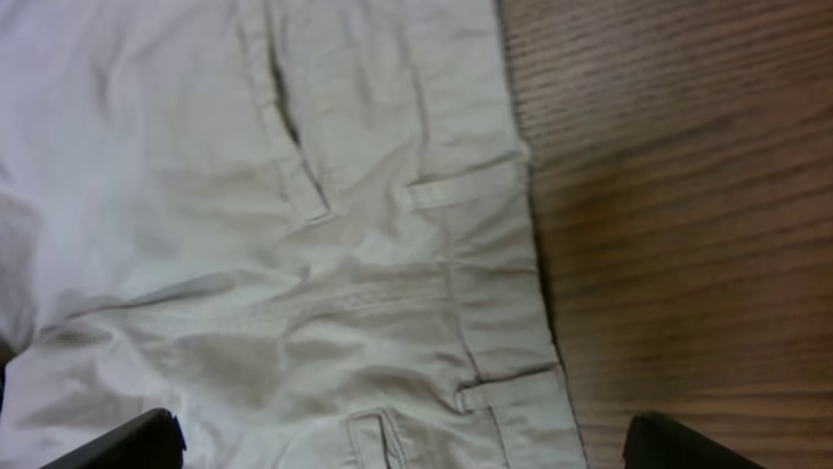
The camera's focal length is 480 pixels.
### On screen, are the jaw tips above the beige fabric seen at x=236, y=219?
No.

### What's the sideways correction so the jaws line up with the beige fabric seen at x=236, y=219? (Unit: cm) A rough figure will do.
Lining my fingers up with the beige fabric seen at x=236, y=219 takes a sideways move of 10cm left.

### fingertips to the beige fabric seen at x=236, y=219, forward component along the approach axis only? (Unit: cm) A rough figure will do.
The approach depth from the fingertips to the beige fabric seen at x=236, y=219 is about 19cm.

